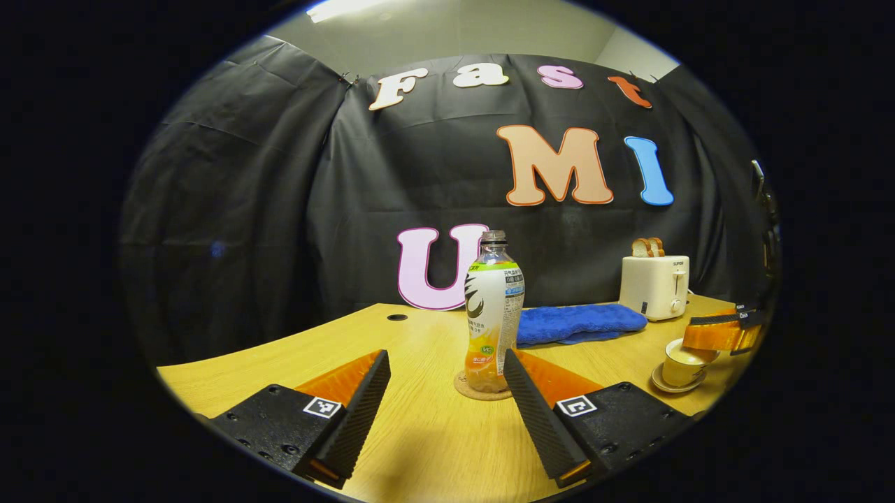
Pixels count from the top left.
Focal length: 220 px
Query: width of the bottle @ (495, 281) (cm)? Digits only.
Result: 5.5
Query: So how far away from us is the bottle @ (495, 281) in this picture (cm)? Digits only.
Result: 20.4
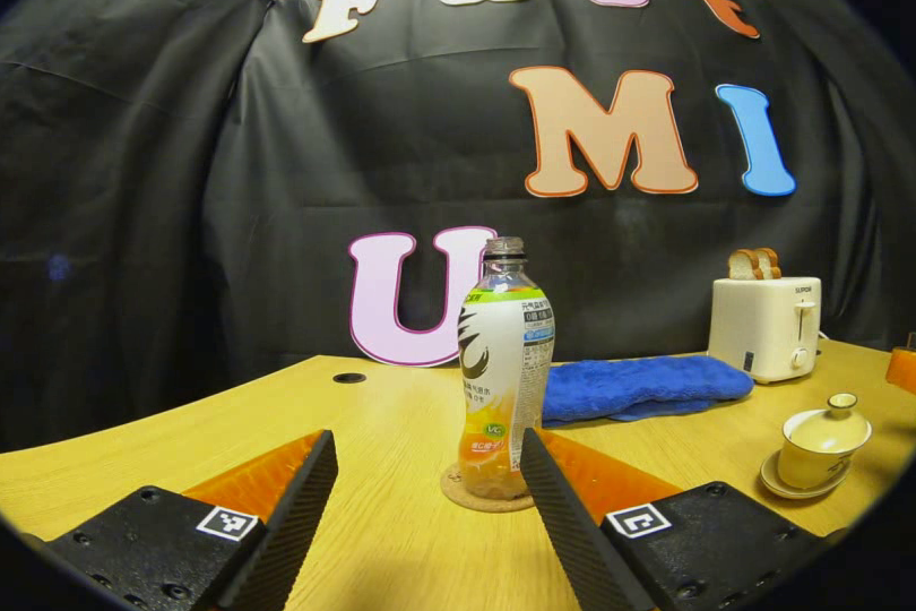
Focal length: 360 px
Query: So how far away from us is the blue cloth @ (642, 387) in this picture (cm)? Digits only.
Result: 36.0
